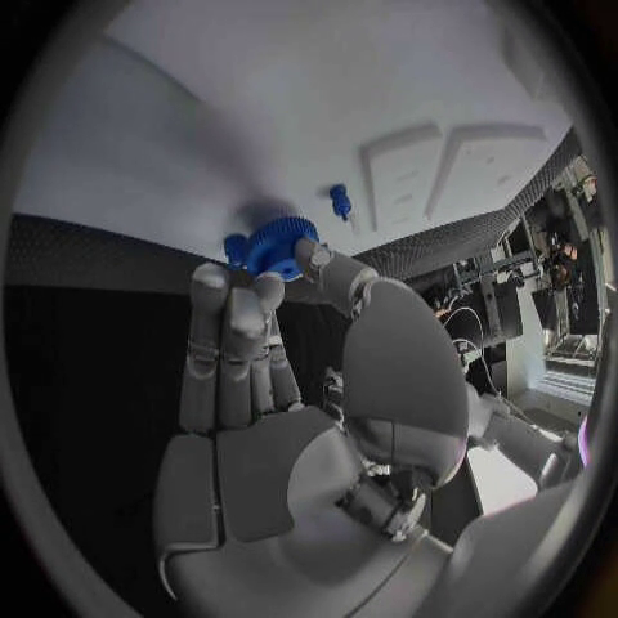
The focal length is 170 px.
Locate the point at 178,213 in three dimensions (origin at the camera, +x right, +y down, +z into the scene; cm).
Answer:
(-8.8, -5.4, 9.6)

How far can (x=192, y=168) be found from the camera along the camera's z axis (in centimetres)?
7.1

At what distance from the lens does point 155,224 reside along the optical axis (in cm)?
9.5

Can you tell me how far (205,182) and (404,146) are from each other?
0.120 meters

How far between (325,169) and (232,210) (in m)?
0.070

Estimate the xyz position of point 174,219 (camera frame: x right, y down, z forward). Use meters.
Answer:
(-0.095, -0.052, 0.100)

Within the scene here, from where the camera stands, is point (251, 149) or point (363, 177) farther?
point (363, 177)

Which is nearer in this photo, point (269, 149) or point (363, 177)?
point (269, 149)

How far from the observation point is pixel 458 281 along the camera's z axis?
82.1 cm

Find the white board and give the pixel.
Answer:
(155,116)

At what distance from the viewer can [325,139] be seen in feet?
0.255

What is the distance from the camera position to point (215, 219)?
11.7cm

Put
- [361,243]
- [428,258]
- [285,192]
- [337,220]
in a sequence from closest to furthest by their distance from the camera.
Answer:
[285,192] → [337,220] → [361,243] → [428,258]

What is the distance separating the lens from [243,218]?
127 millimetres

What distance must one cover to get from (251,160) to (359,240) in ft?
0.533

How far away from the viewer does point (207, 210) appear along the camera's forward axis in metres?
0.106

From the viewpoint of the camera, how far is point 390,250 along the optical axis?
27.7cm

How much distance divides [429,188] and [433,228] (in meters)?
0.123
